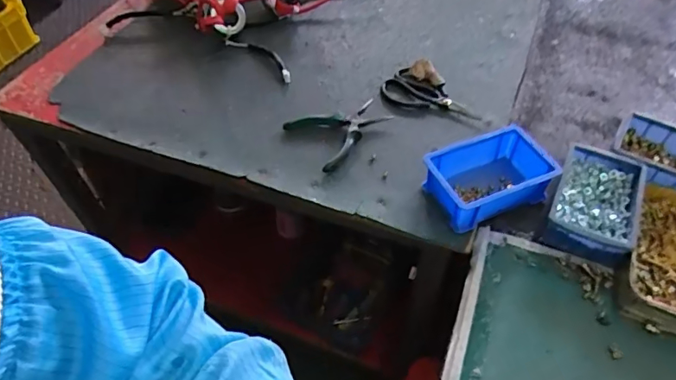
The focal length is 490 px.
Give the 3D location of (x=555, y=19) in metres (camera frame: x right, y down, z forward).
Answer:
(0.413, -0.324, 0.930)

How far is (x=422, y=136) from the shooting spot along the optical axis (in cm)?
72.6

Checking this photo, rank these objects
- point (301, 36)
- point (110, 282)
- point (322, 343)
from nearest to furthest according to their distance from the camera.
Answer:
1. point (110, 282)
2. point (301, 36)
3. point (322, 343)

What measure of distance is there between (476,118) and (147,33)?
0.615 meters

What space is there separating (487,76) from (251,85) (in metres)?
0.398

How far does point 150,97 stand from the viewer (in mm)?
788

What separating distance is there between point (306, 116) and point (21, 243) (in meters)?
0.540

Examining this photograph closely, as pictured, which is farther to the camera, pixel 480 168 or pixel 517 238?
pixel 480 168

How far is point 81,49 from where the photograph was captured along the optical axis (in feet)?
2.952

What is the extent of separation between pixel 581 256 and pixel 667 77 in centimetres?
43.3

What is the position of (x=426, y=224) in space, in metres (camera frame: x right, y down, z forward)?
(0.113, 0.045, 0.622)

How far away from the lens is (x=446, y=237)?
0.613 m

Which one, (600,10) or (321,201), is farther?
(600,10)

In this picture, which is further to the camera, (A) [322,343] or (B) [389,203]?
(A) [322,343]

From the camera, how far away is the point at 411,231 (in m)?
0.620

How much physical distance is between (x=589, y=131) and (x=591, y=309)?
307mm

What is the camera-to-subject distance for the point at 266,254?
121.0 centimetres

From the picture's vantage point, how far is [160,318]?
26.5 cm

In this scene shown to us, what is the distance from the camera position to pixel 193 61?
0.863m

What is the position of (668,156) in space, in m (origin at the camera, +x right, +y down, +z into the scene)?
(0.453, -0.046, 0.671)

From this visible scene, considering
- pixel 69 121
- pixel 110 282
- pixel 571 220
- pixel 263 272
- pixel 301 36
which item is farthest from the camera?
pixel 263 272

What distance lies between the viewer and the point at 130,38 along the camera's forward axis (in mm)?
904

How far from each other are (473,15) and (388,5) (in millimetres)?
170
